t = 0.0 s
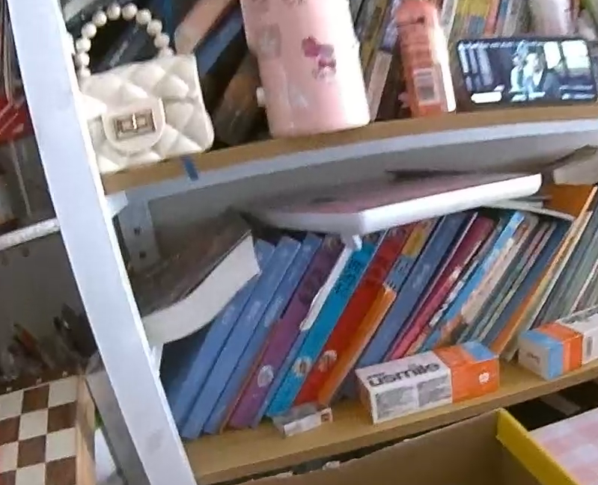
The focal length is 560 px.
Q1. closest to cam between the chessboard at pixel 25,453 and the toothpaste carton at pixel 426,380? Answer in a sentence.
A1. Pretty sure it's the chessboard.

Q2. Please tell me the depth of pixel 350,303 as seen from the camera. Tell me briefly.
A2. 57.2 centimeters, roughly.

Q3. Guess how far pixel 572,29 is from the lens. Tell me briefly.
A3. 52.5 centimeters, roughly.

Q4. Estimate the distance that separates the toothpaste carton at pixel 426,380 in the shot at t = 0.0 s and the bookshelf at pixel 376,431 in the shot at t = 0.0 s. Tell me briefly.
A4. Looks like 7.3 centimeters.

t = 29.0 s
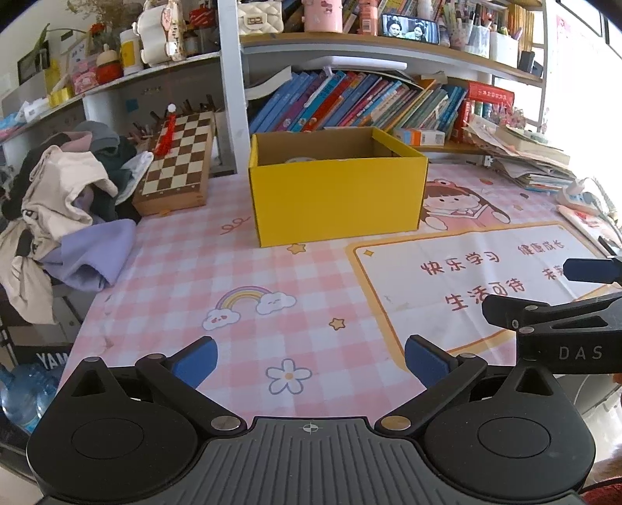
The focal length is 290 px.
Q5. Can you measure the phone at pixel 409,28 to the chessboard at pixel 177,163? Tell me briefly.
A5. Somewhere around 63.8 centimeters.

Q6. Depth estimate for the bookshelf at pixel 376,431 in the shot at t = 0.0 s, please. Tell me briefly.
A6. 52.6 centimeters, roughly.

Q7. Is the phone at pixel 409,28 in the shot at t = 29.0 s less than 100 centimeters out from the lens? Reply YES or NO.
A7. YES.

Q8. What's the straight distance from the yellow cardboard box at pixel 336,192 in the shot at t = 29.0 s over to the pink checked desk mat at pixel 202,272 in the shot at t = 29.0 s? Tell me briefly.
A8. About 20.4 centimeters, straight-line.

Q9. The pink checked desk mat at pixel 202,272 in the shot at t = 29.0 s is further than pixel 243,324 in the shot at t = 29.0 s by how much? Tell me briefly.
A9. 7.1 centimeters.

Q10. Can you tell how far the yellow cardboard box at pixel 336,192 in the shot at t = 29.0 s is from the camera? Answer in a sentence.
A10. It's about 36.4 centimeters away.

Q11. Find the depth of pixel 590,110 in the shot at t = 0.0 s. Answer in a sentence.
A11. The camera is 51.3 centimeters from pixel 590,110 in the shot at t = 0.0 s.

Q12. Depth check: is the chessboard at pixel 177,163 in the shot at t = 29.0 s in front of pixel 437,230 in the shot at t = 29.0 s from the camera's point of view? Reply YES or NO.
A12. NO.

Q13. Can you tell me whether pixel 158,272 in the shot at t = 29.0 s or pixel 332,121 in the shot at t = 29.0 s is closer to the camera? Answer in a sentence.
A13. Pixel 158,272 in the shot at t = 29.0 s sits closer.

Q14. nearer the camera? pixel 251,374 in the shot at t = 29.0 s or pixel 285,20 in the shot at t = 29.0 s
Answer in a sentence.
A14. The closer one is pixel 251,374 in the shot at t = 29.0 s.

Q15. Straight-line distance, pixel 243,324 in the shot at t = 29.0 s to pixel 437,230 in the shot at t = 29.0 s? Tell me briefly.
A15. About 32.5 centimeters.

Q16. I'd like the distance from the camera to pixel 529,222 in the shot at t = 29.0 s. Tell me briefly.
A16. Around 45.7 centimeters.

